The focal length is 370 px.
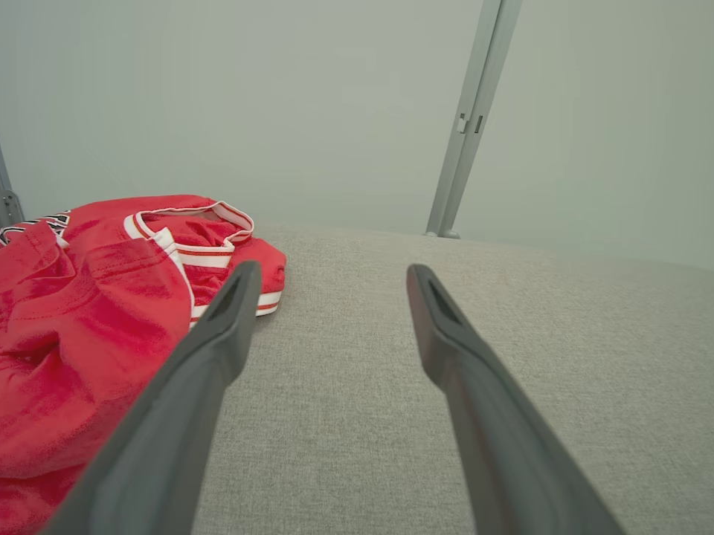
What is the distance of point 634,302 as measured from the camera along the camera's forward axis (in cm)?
41.9

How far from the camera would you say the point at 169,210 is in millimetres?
341

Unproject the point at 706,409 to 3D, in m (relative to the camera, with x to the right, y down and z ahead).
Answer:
(0.265, 0.108, 0.293)

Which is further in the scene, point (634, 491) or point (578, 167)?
point (578, 167)

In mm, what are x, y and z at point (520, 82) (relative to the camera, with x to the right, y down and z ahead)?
(301, -343, 688)

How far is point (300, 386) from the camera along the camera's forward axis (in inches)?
9.70

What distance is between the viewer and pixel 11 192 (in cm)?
68.4

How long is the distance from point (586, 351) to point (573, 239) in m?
0.640

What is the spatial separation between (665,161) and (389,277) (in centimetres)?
77.4

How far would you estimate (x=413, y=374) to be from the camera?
0.889ft

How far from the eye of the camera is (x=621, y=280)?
1.541 ft

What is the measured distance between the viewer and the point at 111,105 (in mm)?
624

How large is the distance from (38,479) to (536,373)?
313 millimetres

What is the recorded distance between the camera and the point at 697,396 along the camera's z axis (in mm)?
302

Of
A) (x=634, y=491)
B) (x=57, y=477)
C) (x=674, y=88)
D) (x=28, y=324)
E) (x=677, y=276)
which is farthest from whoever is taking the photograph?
(x=674, y=88)

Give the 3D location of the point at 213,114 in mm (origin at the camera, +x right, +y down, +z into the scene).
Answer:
(-272, -291, 651)

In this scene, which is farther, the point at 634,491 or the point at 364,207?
the point at 364,207

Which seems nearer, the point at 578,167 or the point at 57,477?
the point at 57,477

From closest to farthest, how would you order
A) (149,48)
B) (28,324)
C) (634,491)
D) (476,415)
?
(476,415) < (28,324) < (634,491) < (149,48)

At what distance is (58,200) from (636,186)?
124.5cm

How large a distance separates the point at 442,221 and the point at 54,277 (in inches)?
28.48

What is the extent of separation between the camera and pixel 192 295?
231 mm

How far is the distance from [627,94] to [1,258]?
38.14 inches
